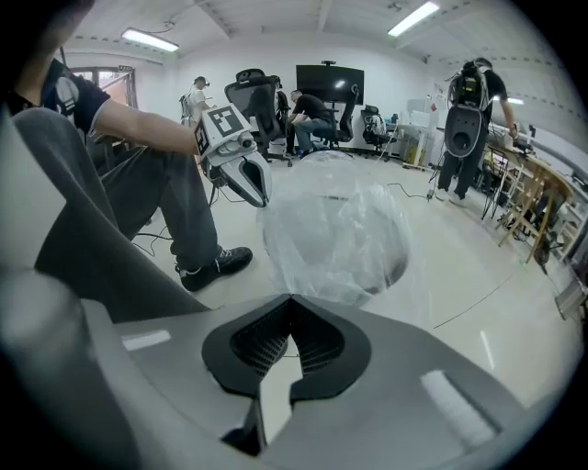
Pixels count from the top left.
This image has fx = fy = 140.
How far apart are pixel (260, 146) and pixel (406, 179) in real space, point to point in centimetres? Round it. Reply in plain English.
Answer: distance from pixel (260, 146) to pixel (406, 179) is roughly 180 centimetres
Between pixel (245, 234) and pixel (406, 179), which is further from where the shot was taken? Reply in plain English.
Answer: Between pixel (406, 179) and pixel (245, 234), the greater distance from the camera belongs to pixel (406, 179).
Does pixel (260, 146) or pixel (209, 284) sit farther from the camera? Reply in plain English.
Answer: Of the two, pixel (260, 146) and pixel (209, 284), the farther is pixel (260, 146).
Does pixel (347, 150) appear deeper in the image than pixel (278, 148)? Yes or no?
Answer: yes
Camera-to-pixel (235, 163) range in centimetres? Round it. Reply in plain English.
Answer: The z-distance from the camera to pixel (235, 163) is 23 centimetres.
